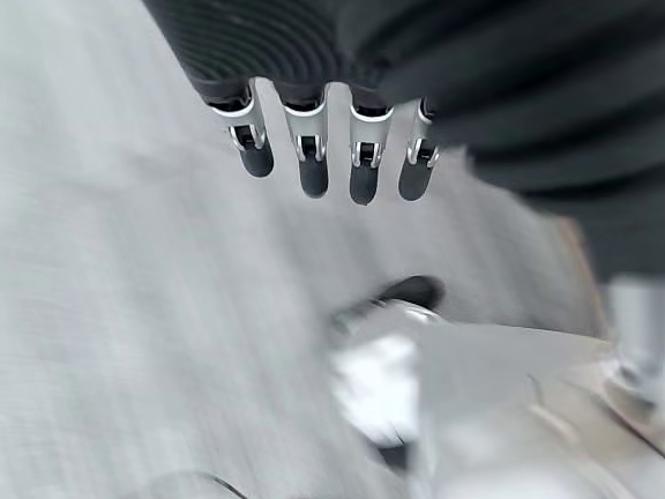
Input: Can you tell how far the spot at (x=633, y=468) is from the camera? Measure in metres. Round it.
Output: 0.15
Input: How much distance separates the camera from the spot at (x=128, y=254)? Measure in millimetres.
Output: 610
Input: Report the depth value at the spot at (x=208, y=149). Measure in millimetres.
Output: 652
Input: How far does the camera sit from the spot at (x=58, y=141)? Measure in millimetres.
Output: 646
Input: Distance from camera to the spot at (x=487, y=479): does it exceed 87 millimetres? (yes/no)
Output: yes
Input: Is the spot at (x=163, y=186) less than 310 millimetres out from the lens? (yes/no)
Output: no
